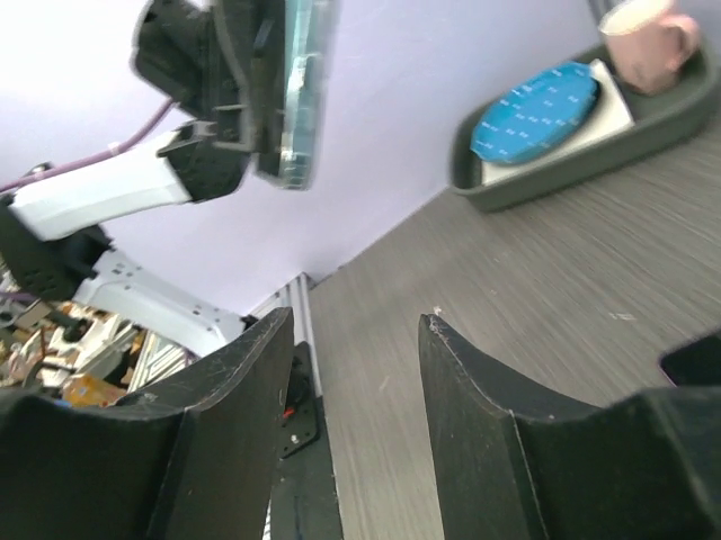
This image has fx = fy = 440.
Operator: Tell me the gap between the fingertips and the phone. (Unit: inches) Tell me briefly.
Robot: Measured at the fingertips, my distance to the phone is 14.4 inches.
